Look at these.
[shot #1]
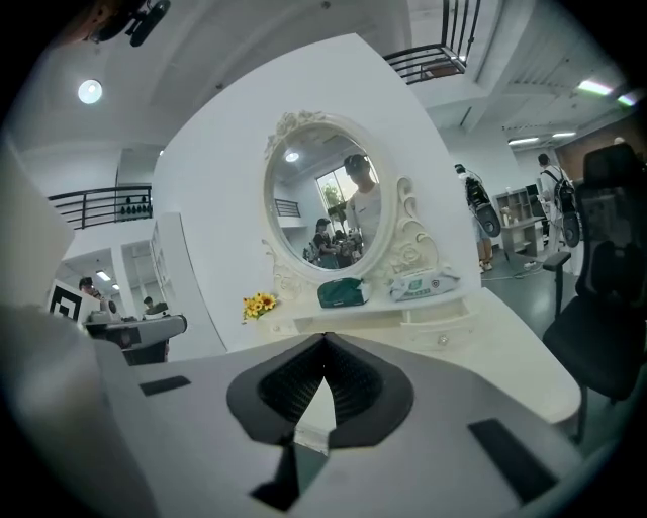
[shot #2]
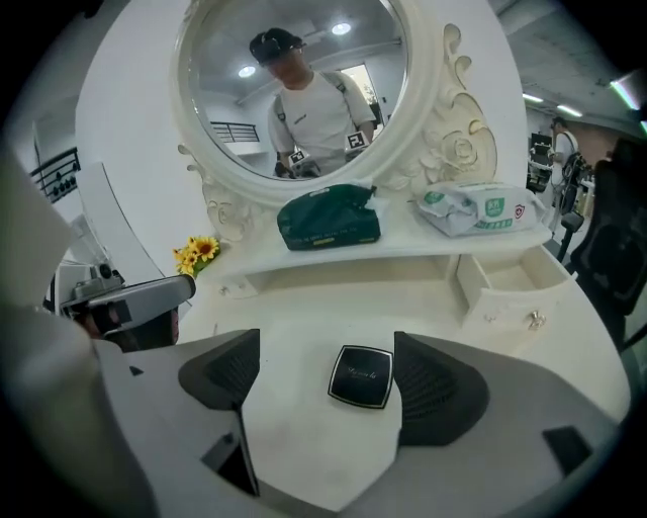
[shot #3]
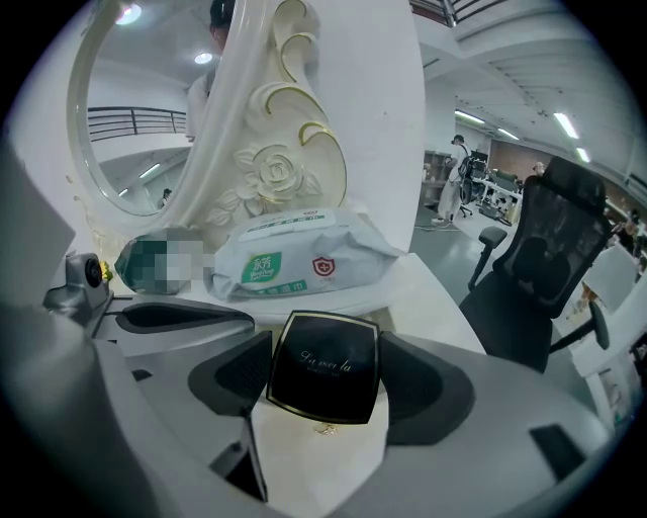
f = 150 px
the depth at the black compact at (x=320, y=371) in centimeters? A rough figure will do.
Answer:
8 centimeters
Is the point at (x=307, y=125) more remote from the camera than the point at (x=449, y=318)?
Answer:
no
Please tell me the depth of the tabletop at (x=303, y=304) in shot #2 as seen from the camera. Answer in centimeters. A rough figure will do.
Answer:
28 centimeters
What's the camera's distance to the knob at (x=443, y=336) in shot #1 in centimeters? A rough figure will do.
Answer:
25 centimeters
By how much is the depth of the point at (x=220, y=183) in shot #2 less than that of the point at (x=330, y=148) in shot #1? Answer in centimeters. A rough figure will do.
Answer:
20 centimeters
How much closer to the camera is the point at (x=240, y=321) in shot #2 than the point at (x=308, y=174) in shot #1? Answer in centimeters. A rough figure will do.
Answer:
27 centimeters
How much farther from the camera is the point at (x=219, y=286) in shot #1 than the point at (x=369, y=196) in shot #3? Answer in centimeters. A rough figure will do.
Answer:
78 centimeters
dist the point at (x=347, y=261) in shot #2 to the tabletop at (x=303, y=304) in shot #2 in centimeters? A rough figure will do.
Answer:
14 centimeters
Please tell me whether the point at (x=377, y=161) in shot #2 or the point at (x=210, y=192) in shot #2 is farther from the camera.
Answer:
the point at (x=210, y=192) in shot #2
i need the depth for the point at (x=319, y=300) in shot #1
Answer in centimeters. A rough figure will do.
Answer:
49 centimeters
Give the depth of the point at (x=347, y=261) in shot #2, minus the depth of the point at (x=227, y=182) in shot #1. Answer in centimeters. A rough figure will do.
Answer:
-39 centimeters
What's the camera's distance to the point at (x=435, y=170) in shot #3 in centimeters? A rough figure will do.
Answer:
240 centimeters
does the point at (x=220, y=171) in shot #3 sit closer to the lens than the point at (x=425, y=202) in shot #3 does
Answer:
yes
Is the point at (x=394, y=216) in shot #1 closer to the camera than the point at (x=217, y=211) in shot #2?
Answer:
no
